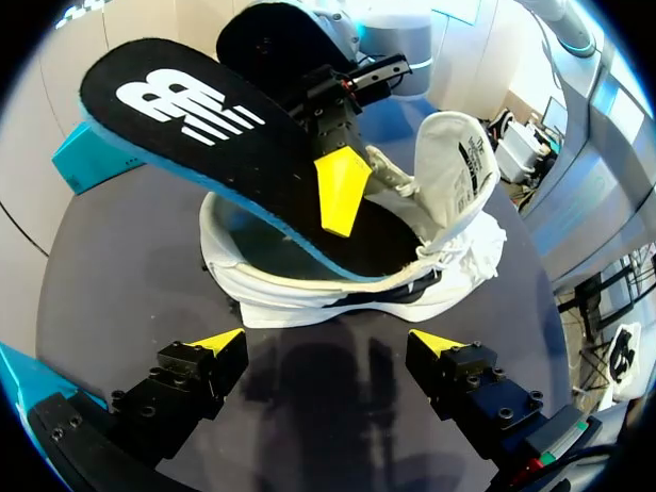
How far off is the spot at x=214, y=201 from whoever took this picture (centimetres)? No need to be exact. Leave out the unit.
12
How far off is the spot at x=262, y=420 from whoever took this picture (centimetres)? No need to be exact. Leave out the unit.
15
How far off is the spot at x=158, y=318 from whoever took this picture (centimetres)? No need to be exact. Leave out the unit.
18
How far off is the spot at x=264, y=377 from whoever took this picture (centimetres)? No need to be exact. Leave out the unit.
17
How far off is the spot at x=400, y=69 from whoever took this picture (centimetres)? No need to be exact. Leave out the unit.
10
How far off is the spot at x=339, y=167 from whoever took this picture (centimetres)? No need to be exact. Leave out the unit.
10
